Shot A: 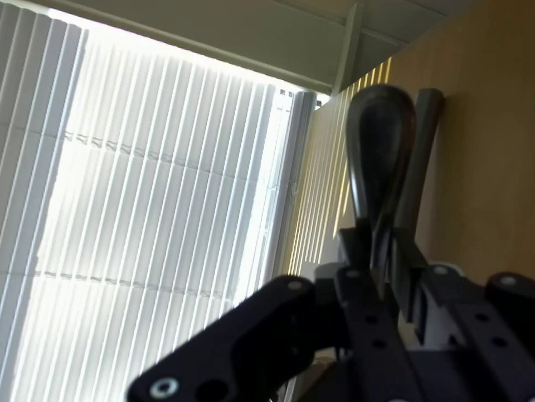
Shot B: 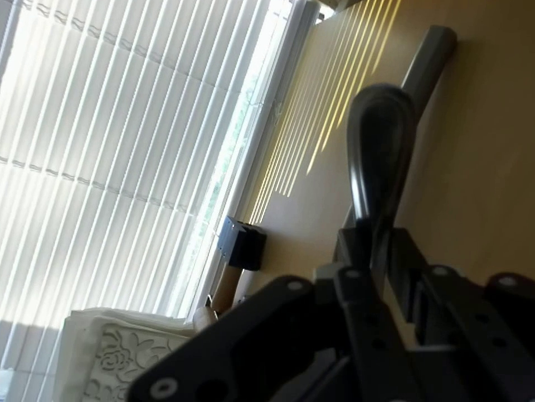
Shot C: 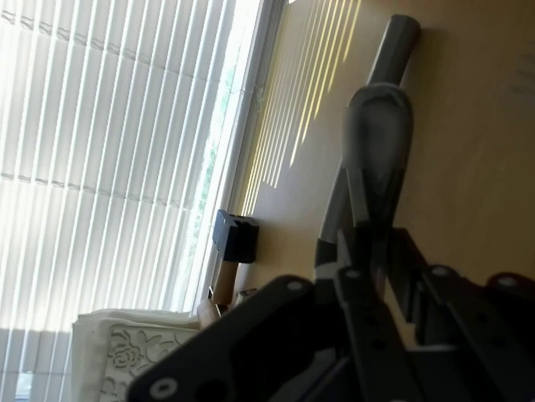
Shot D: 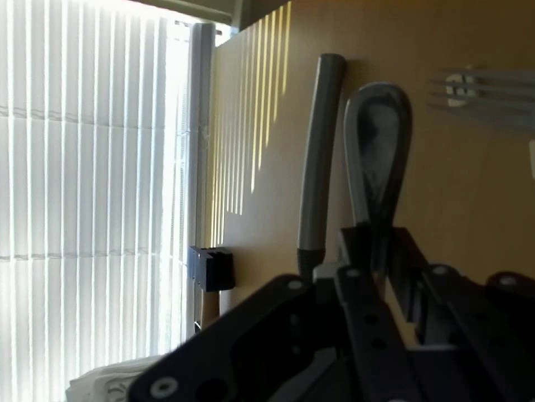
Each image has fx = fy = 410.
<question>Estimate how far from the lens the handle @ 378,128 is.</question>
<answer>153 millimetres</answer>
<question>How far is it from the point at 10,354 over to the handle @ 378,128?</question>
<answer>690 millimetres</answer>
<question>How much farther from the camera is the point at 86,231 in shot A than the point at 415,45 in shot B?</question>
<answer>327 millimetres</answer>
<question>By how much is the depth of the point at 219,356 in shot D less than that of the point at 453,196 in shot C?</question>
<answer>118 millimetres</answer>
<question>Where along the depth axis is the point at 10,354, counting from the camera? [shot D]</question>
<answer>638 millimetres</answer>
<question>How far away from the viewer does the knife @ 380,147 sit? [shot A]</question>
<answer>150 millimetres</answer>
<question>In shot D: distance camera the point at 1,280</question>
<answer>621 millimetres</answer>
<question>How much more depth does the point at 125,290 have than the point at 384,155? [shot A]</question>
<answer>510 millimetres</answer>
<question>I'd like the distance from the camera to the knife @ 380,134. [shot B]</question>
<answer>149 millimetres</answer>
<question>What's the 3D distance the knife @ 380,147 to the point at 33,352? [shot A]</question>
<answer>660 millimetres</answer>
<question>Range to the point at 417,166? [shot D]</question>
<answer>256 millimetres</answer>
